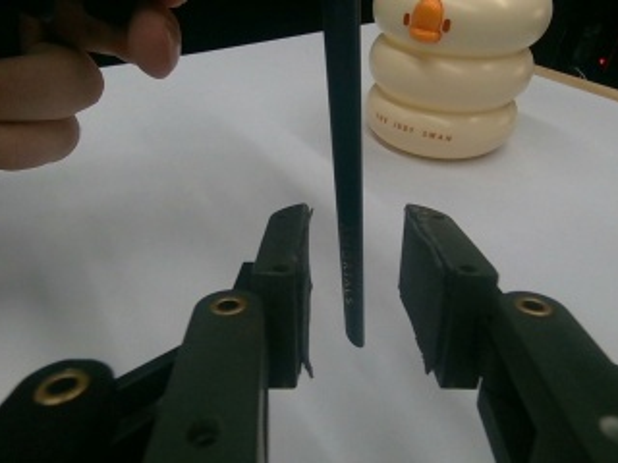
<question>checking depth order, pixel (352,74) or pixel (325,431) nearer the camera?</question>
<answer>pixel (352,74)</answer>
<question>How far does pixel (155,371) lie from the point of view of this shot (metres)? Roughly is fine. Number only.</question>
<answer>0.06</answer>
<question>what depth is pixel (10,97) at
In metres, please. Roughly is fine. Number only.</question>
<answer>0.13</answer>
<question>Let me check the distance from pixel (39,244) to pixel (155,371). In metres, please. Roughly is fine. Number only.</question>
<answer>0.17</answer>
